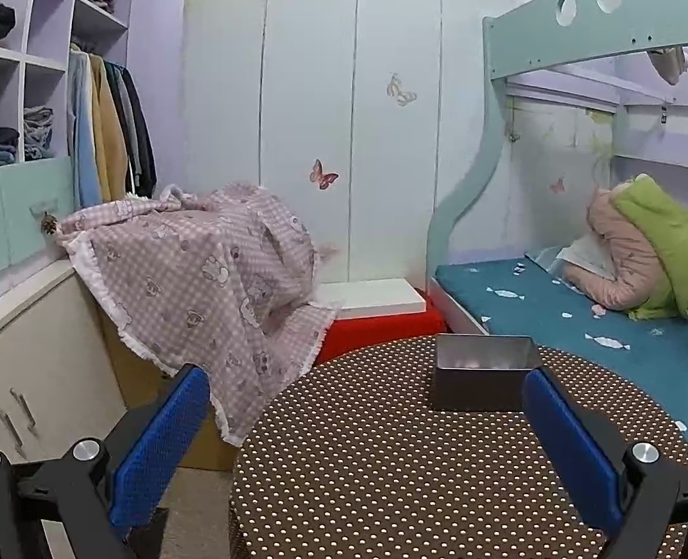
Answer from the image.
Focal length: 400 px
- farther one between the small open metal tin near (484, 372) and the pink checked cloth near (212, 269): the pink checked cloth
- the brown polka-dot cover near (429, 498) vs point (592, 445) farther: the brown polka-dot cover near (429, 498)
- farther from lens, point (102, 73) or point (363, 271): point (363, 271)
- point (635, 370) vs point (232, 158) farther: point (232, 158)
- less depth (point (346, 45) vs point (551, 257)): point (346, 45)
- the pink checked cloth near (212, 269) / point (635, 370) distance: 124 cm
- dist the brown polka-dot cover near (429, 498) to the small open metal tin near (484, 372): 17 cm
